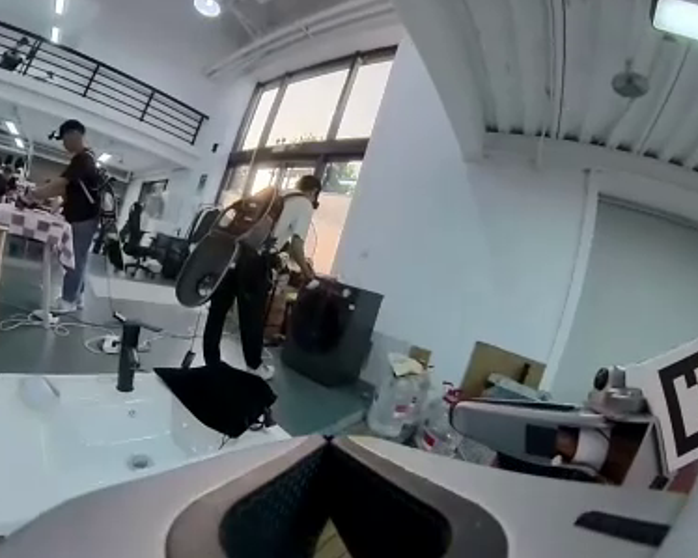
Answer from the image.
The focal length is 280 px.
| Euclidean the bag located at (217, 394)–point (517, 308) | 2.38 m |
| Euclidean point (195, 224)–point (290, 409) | 4.12 m |
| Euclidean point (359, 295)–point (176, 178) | 6.15 m |
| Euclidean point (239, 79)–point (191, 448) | 7.26 m |
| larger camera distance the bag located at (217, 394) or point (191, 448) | the bag located at (217, 394) |
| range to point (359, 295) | 2.16 m |
